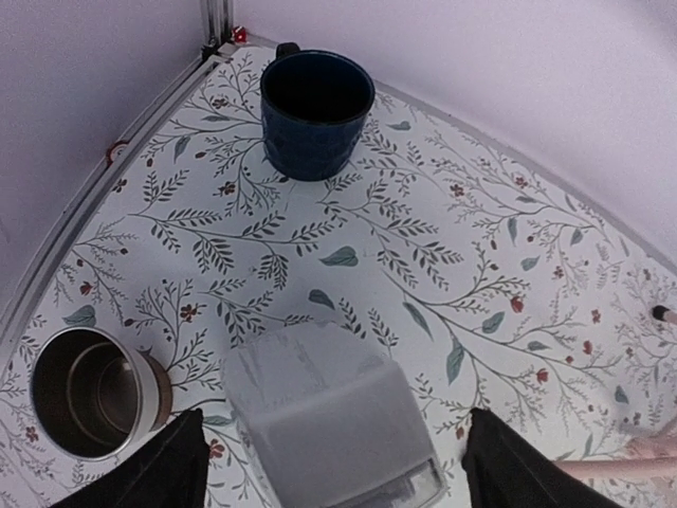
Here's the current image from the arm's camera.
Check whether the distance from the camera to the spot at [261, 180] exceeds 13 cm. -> Yes.
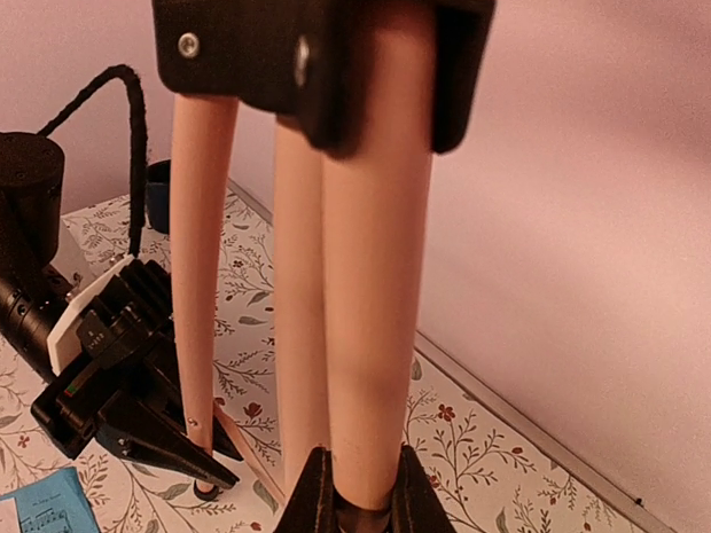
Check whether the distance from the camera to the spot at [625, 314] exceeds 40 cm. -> No.
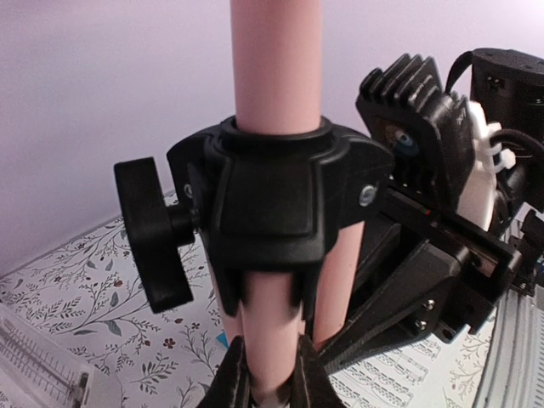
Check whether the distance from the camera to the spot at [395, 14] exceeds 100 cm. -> No.
